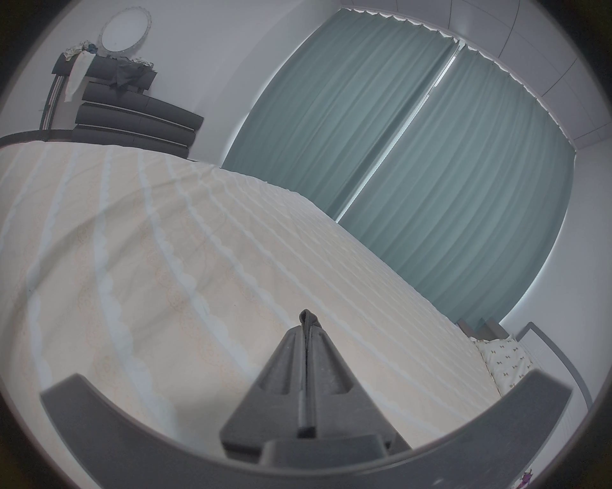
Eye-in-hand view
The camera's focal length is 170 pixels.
The distance from the camera to point (315,309) comes out to 9.3in.
A string stretched from point (407,219) to point (280,134) would measure 55.9in.
From the camera's viewpoint, the farther of point (280,134) and point (244,197) is point (280,134).
In the real scene, point (319,187) and point (244,197) are separated by 41.8in, point to point.
